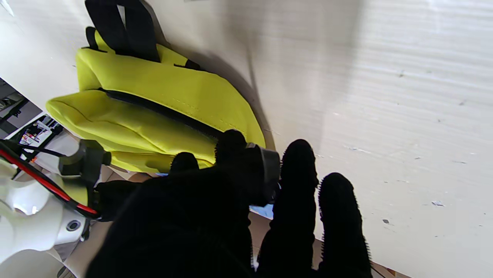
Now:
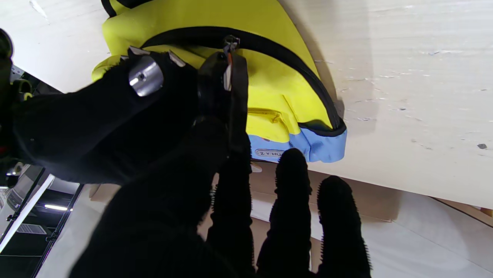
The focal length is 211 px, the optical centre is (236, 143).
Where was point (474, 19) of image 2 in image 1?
[378, 135]
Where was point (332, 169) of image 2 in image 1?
hidden
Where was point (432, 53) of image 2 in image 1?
[351, 148]
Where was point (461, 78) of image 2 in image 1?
[370, 170]
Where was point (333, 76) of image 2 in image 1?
[280, 144]
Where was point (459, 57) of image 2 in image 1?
[368, 156]
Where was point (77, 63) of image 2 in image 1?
[34, 62]
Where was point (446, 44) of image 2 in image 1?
[360, 145]
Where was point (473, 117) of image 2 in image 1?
[379, 199]
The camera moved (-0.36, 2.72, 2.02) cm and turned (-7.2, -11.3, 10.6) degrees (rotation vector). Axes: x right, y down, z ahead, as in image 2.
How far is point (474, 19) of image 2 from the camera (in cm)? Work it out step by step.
Match in image 1: (378, 135)
Lens distortion: too large to triangulate
Estimated depth ~ 13.6 cm
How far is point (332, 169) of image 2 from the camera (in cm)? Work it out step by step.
Match in image 1: hidden, so can't triangulate
Estimated depth ~ 52.9 cm
